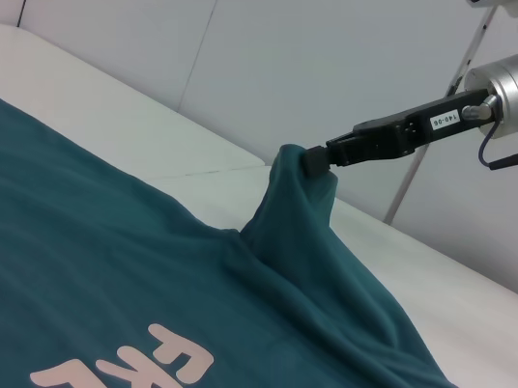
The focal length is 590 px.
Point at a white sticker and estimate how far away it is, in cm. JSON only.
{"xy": [446, 117], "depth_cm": 44.9}
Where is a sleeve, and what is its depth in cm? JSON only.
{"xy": [299, 190], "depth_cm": 47.6}
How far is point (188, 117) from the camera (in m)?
0.975
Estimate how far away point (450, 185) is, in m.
0.788
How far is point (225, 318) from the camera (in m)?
0.411
